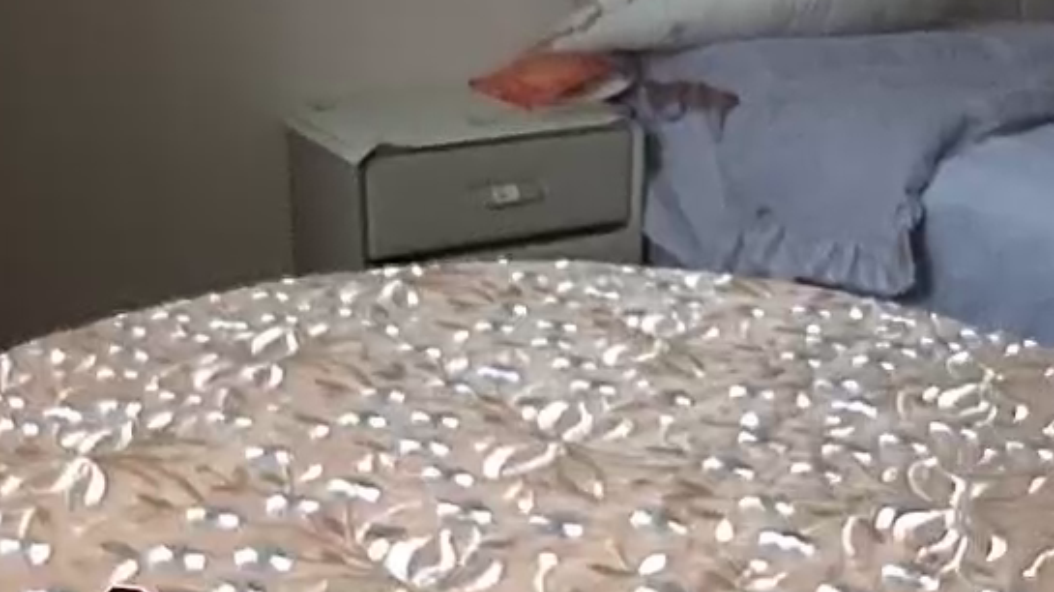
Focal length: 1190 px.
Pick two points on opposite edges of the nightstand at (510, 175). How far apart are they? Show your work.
True size ≈ 55.2 cm
Opposite edges: (291, 181), (639, 172)
Apparent size = √((639 - 291)² + (181 - 172)²) = 348 px
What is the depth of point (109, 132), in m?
1.736
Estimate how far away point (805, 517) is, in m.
0.535
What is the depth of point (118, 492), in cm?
52.0
